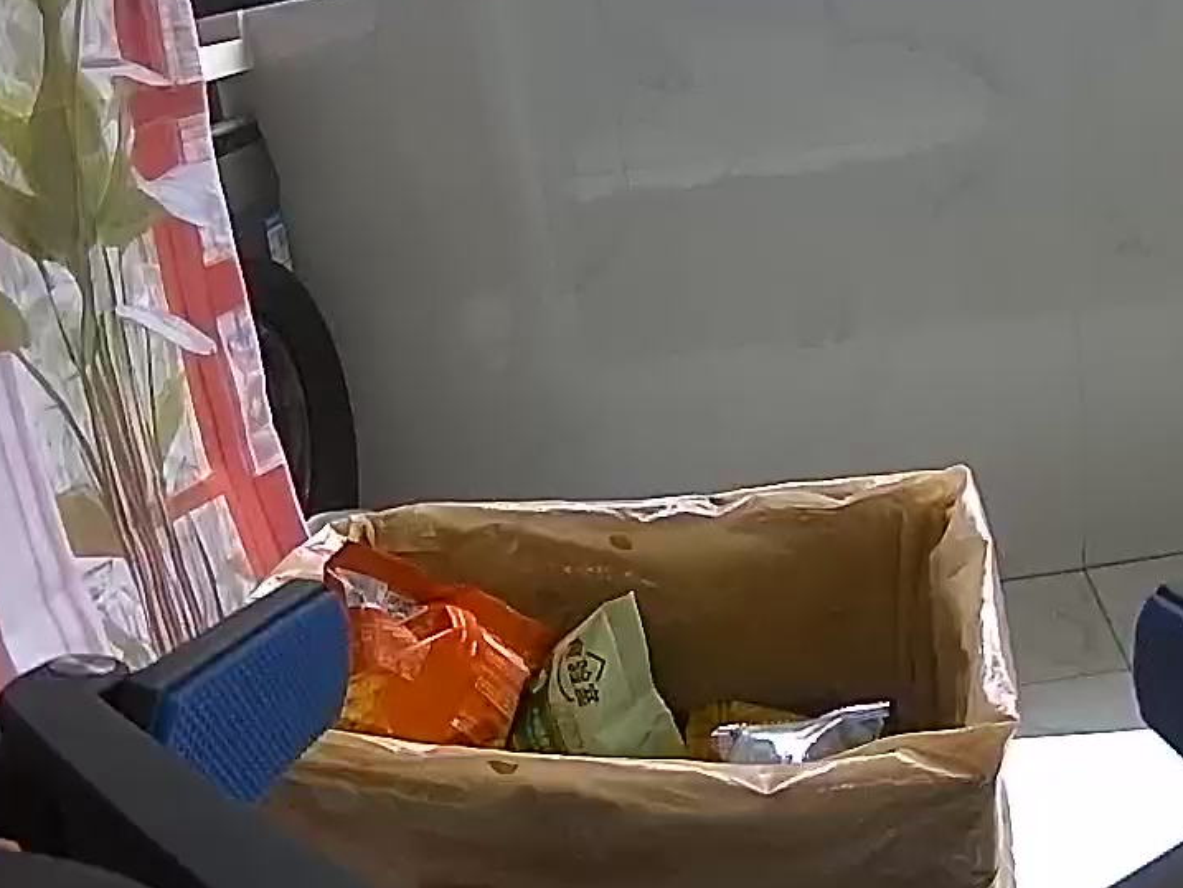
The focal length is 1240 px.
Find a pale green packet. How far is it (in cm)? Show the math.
Location: (606, 680)
Opposite edges: (520, 722), (653, 676)
Size in the image = √((653 − 520)² + (722 − 676)²) = 141 px
Physical size ≈ 5.9 cm
Depth = focal length × physical size ÷ size in the image = 1240 × 5.9 ÷ 141 = 51.9 cm
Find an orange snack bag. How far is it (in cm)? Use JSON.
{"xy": [433, 664], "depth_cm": 44.1}
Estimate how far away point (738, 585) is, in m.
0.528
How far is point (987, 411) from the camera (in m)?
1.714
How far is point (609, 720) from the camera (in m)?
0.482
